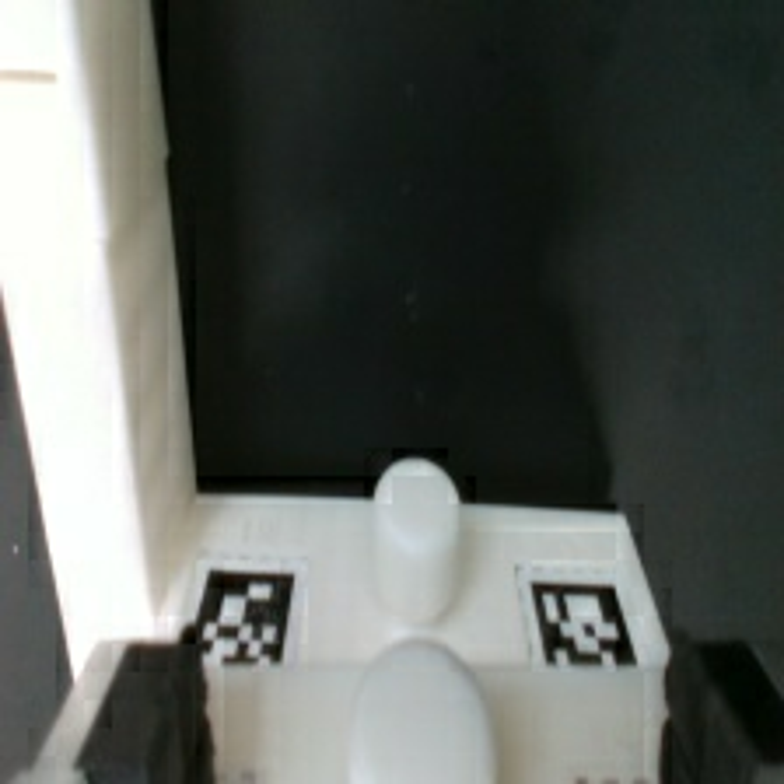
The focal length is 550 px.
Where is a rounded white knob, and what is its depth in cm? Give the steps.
Pixel: (418, 509)
Endpoints: (376, 540), (456, 540)
Span in the image = 456 - 376 = 80 px
Real span ≈ 1.7 cm
Depth = focal length × real span / span in the image = 550 × 1.7 / 80 = 11.7 cm
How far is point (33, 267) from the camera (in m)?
0.102
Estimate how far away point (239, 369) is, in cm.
14.0
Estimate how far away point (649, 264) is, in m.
0.132
